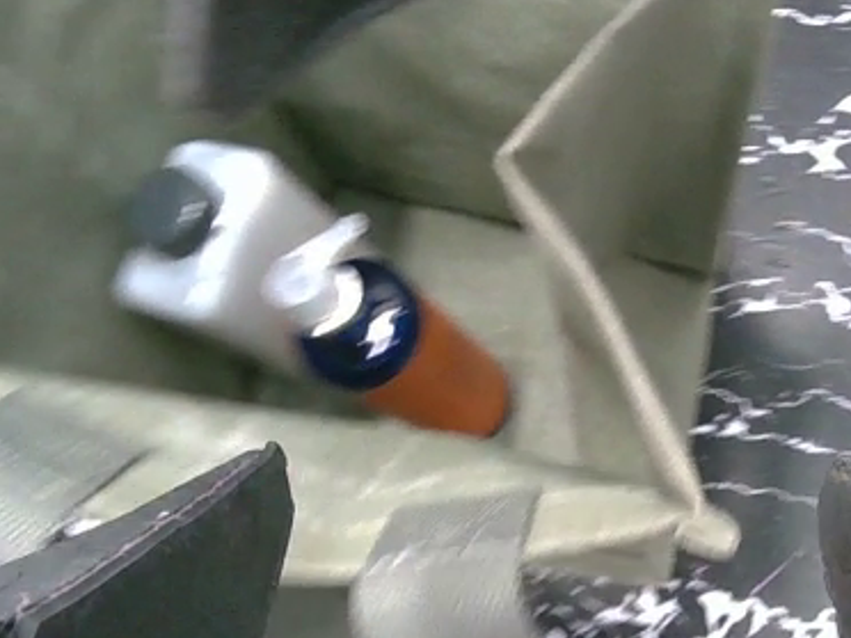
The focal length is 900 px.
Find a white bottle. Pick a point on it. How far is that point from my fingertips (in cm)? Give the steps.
Where the fingertips would meet: pixel (548, 477), depth ≈ 14.9 cm
White bottle: pixel (213, 218), depth ≈ 35.3 cm
Ahead = object depth - fingertip depth = 35.3 - 14.9 = 20.4 cm
Right of the fingertips ≈ -13.5 cm
Down from the fingertips ≈ -7.6 cm
Total distance = sqrt(ahead^2 + right^2 + down^2) = sqrt(20.4^2 + (-13.5)^2 + (-7.6)^2) = 25.6 cm
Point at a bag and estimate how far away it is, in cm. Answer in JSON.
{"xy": [534, 126], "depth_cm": 21.2}
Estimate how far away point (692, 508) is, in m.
0.197
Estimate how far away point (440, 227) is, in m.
0.517
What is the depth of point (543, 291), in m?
0.492
